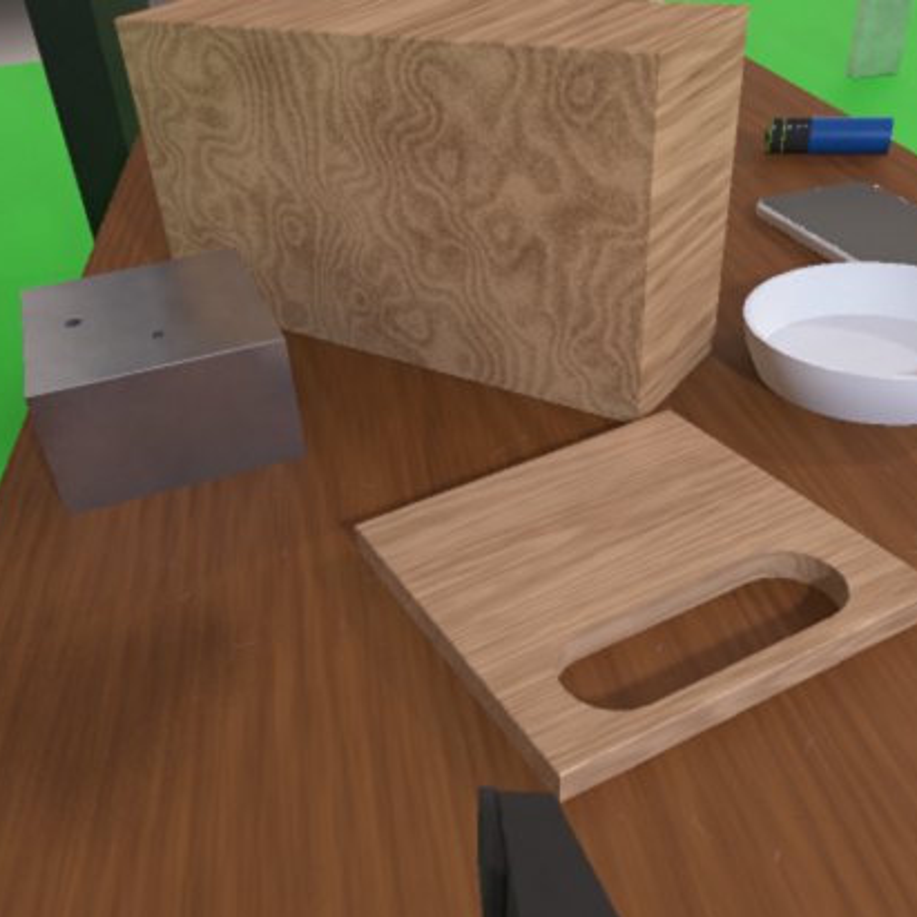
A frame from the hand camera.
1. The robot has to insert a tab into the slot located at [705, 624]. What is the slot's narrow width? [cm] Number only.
3
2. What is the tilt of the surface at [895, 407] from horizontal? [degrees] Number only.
70
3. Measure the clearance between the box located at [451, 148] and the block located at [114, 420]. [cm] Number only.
2
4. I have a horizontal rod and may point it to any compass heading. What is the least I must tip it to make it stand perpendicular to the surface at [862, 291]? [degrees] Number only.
18
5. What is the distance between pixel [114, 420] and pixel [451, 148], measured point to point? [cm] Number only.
16
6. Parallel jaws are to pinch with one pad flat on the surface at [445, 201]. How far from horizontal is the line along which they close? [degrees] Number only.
0
